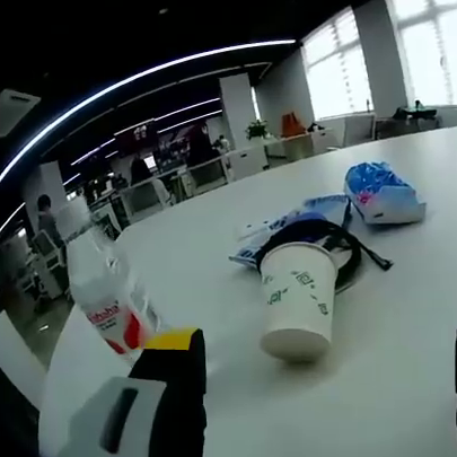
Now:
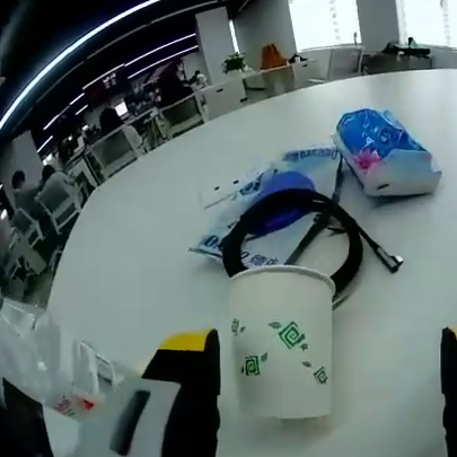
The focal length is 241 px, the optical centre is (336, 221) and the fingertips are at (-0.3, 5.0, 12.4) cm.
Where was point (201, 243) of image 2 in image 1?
[238, 254]
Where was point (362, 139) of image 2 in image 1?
[363, 183]
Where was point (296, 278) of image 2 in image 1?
[310, 250]
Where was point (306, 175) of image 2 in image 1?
[322, 214]
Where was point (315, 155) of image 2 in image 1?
[329, 200]
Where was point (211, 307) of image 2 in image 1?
[240, 300]
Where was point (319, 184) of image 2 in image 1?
[331, 218]
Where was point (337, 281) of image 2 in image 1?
[340, 273]
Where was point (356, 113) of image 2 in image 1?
[359, 165]
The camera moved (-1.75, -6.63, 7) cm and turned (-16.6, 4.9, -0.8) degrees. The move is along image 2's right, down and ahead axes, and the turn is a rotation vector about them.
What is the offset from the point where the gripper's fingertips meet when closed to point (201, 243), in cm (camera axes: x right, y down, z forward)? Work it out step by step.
In image 1: (238, 254)
Lens distortion: significant, but it mostly cancels in the depth
Without the rotation = (238, 254) rotated by (16.6, -4.9, 0.8) degrees = (213, 182)
Parallax in y = 182 − 243 = -61 px
Pixels from centre = 182 − 221 = -39 px
Depth = (focal length × move down − pixels from centre × move ahead) ÷ parallax = (241 × (-6.63) − (-39) × 7) ÷ (-61) = (-1597.83 − (-273)) ÷ (-61) = -1324.83 ÷ (-61) = 21.7 cm
Right of the camera ≈ -13.7 cm
Down from the camera ≈ 2.2 cm
From the fingertips = (right, down, depth) − fingertips = (-13.7, 2.2, 21.7) − (-0.3, 5.0, 12.4) = (-13.4, -2.8, 9.3) cm
If I closed now, would that point be between the fingertips? no
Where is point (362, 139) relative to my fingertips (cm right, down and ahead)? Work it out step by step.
In image 1: (363, 183)
Lens distortion: too large to triangulate
Depth by eye ≈ 26.5 cm
Right of the camera ≈ 3.0 cm
Down from the camera ≈ -9.5 cm
From the fingertips = (right, down, depth) − fingertips = (3.0, -9.5, 26.5) − (-0.3, 5.0, 12.4) = (3.3, -14.5, 14.1) cm
If I closed now, would that point be between the fingertips? no
